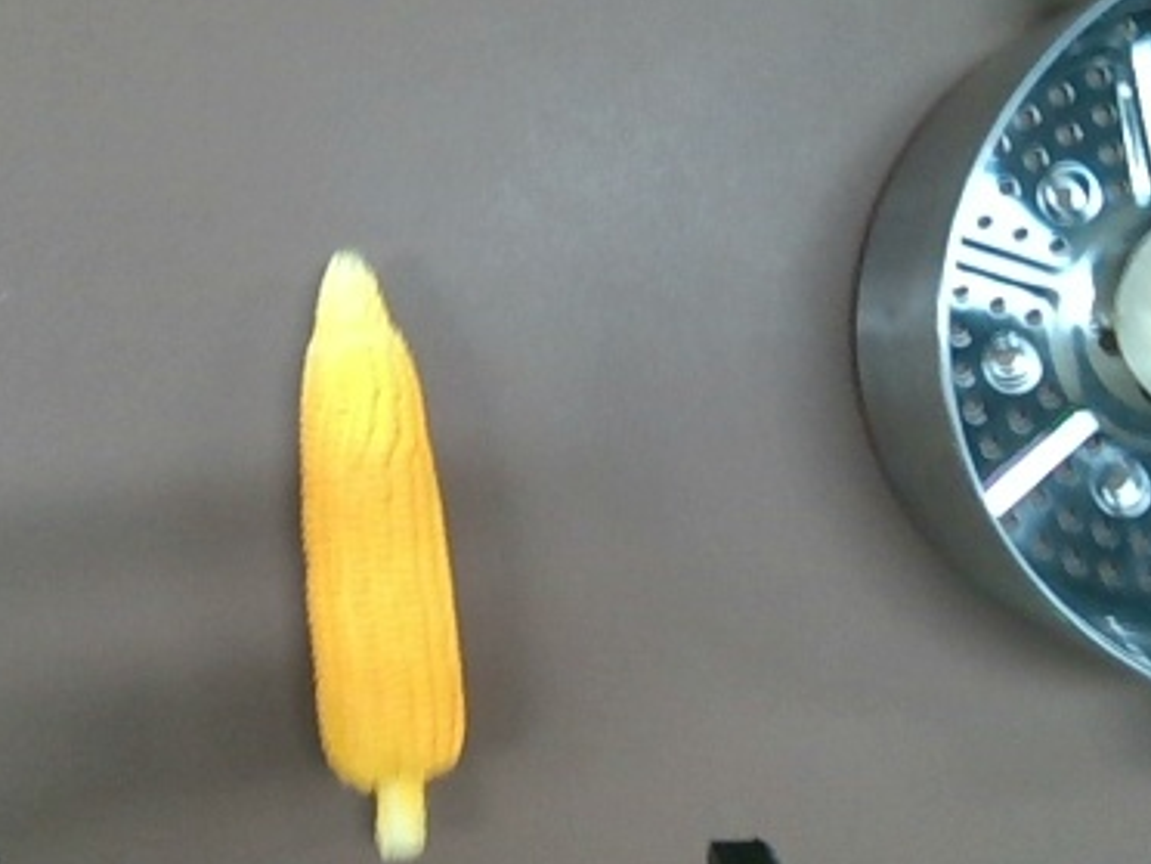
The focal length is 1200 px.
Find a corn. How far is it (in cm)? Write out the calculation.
Pixel: (372, 512)
Endpoints: (347, 252), (405, 859)
Span in the image = √((405 − 347)² + (859 − 252)²) = 610 px
Physical span ≈ 21.2 cm
Depth = focal length × physical span ÷ span in the image = 1200 × 21.2 ÷ 610 = 41.7 cm
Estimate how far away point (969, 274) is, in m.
0.424
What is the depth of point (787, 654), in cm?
43.7
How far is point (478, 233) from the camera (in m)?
0.427
